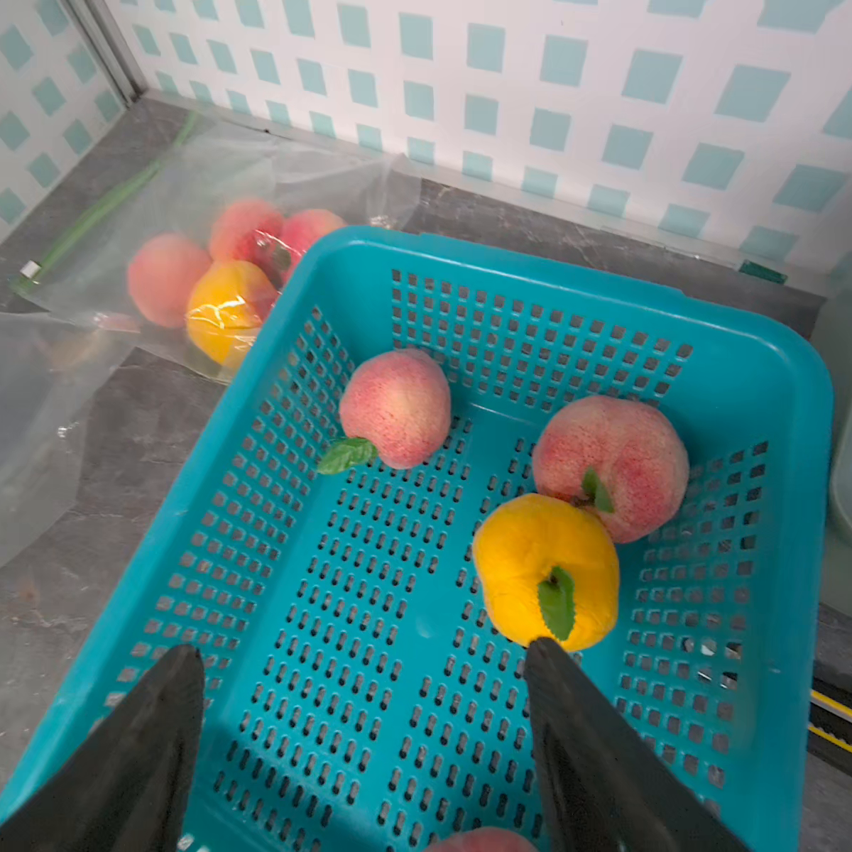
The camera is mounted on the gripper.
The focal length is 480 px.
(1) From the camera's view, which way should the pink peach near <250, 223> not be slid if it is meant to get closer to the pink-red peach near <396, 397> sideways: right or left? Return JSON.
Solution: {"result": "left"}
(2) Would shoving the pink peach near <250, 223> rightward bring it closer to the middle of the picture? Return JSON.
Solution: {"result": "yes"}
